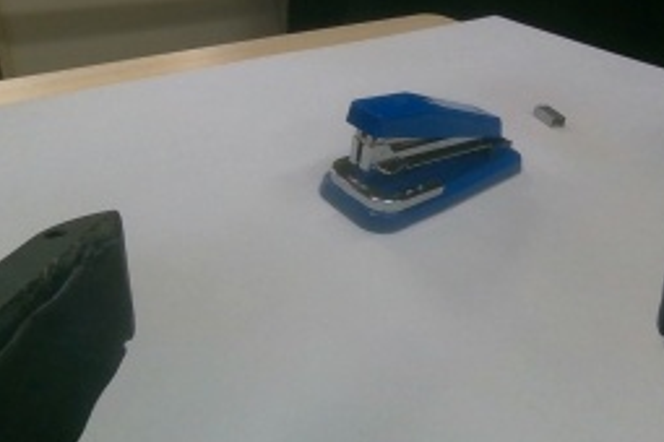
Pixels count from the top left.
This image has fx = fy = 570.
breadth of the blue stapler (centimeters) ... 6.9
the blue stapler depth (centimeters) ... 32.5
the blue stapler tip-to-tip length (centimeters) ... 11.2
